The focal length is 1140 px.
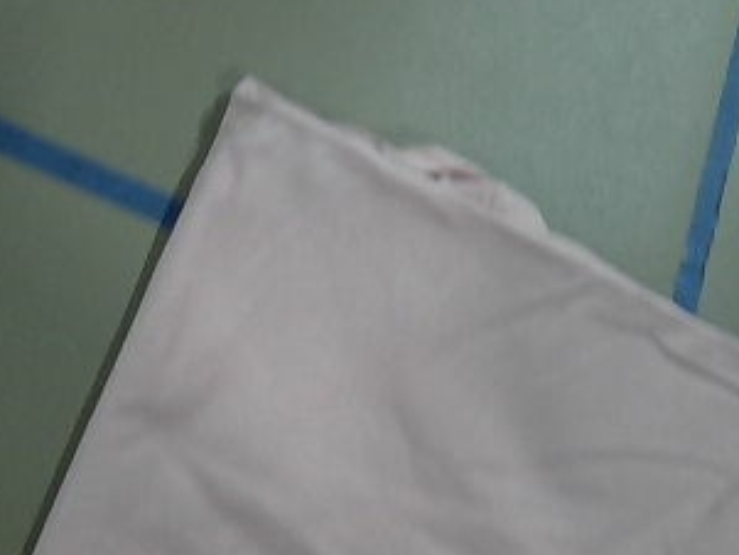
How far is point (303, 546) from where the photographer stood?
32.0 cm

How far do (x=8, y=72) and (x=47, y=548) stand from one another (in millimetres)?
133

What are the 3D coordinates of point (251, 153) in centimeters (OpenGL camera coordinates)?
(-3.5, 3.7, -33.7)

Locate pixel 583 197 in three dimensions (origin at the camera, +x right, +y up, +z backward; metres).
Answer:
(0.068, 0.026, -0.372)

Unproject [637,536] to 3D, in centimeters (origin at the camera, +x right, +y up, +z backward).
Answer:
(7.9, -7.7, -35.3)

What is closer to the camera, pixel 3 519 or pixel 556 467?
pixel 3 519

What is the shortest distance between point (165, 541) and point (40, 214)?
96 mm

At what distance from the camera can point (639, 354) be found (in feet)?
1.202

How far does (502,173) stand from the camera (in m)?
0.365

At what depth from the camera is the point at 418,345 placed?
13.49 inches

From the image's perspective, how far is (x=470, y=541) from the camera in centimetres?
33.6

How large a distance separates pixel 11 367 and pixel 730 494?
22.0 centimetres

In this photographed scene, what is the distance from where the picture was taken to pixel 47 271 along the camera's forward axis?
311mm

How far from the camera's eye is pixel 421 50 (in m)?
0.364

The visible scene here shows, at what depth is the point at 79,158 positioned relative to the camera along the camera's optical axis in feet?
1.050

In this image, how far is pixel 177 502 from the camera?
311mm

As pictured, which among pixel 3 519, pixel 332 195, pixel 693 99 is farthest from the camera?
pixel 693 99

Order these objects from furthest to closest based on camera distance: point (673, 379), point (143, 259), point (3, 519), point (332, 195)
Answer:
point (673, 379), point (332, 195), point (143, 259), point (3, 519)

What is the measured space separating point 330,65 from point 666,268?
0.416 feet

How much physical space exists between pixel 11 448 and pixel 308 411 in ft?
0.270

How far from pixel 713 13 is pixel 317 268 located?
175 mm

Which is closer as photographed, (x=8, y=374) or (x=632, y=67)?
(x=8, y=374)

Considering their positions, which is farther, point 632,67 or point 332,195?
point 632,67
